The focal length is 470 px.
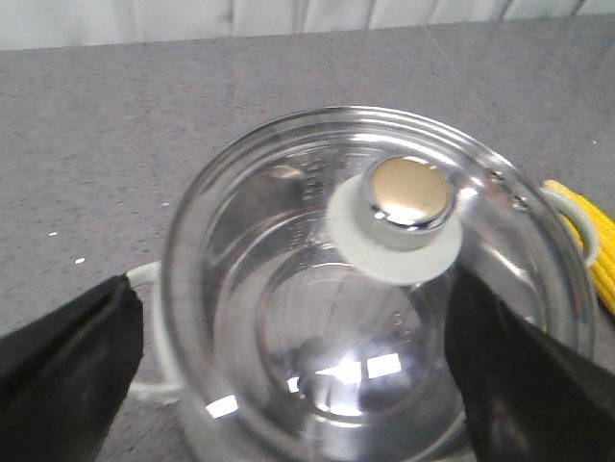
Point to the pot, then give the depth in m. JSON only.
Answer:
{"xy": [588, 227], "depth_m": 0.308}

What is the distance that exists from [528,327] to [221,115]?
47.8 cm

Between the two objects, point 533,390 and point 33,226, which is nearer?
point 533,390

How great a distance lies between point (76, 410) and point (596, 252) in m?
0.308

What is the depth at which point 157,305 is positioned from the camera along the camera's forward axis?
9.91 inches

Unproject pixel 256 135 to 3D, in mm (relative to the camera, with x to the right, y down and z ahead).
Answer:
(-34, -49, 310)

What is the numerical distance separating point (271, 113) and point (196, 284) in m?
0.319

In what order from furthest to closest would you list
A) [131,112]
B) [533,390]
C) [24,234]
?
[131,112] → [24,234] → [533,390]

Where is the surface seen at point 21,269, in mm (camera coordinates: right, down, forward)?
(-233, 48, 387)

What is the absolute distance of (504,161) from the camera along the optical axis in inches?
12.36

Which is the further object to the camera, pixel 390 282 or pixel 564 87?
pixel 564 87

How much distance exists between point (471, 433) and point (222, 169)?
0.226m

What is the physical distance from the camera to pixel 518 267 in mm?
292

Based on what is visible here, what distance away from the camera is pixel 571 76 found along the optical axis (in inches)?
25.33

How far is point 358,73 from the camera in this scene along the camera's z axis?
59.9 cm

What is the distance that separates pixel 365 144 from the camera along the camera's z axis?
342 millimetres

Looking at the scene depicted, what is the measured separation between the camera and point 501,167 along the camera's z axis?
1.021 ft

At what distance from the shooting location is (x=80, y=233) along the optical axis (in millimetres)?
413
